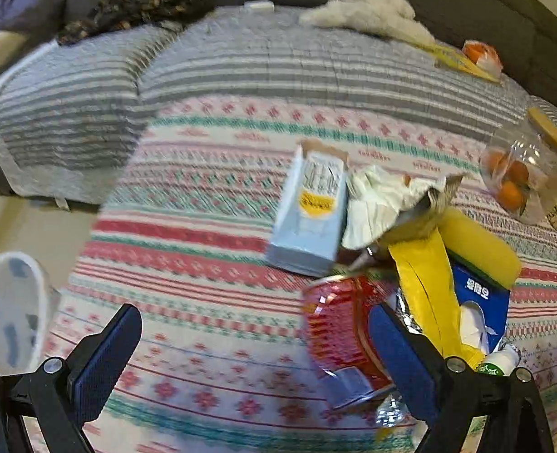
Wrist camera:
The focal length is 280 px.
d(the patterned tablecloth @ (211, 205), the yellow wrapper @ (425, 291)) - 0.188 m
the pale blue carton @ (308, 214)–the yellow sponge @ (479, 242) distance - 0.149 m
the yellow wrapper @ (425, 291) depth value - 0.165 m
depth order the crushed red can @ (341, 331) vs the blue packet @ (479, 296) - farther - The blue packet
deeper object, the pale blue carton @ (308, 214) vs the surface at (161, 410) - The pale blue carton @ (308, 214)
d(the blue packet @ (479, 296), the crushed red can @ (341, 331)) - 0.141 m
